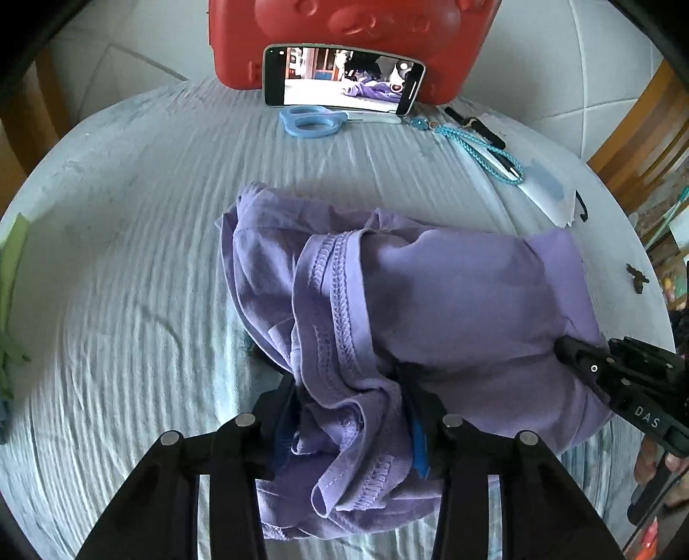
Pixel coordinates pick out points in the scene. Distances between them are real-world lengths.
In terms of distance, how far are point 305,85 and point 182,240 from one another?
20.2 cm

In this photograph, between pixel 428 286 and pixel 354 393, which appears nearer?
pixel 354 393

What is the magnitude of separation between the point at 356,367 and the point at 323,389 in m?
0.016

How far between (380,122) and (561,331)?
260mm

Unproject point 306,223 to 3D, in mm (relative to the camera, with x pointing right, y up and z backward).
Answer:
(-22, 40, -137)

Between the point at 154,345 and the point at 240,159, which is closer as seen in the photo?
the point at 154,345

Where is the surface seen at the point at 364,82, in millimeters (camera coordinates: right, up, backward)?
(17, 225, -209)

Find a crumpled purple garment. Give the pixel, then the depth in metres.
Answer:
(473, 293), 0.133 metres

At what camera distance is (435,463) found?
6.1 centimetres

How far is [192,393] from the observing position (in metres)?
0.113

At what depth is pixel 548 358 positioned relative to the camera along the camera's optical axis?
0.138 meters

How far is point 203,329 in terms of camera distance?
0.128 m

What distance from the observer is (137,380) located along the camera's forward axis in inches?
4.25

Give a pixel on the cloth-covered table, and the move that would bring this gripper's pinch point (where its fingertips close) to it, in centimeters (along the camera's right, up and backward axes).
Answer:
(129, 301), offset (-13.5, 3.3, 0.7)

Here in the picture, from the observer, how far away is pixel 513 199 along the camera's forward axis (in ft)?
0.747

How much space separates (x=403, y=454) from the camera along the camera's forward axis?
3.34 inches

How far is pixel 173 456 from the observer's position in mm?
54

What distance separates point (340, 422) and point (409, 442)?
2.7 cm

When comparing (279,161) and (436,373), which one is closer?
(436,373)
